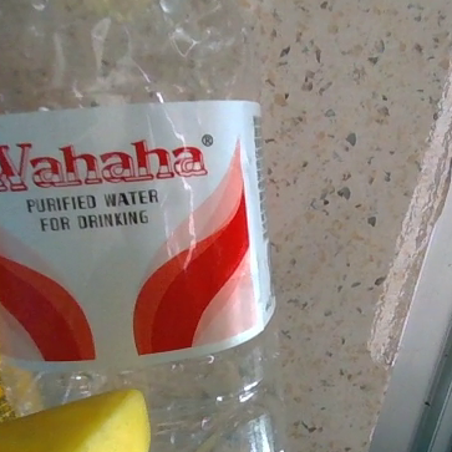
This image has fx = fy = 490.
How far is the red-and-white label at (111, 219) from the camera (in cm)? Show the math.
Physical size ≈ 4.8 cm
Opposite edges: (103, 108), (123, 367)
Apparent size = sqrt((123 - 103)^2 + (367 - 108)^2) = 260 px
Depth = focal length * physical size / apparent size = 490 * 4.8 / 260 = 9.0 cm
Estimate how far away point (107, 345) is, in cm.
9.1
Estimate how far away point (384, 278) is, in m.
0.16
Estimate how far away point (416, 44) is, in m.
0.14
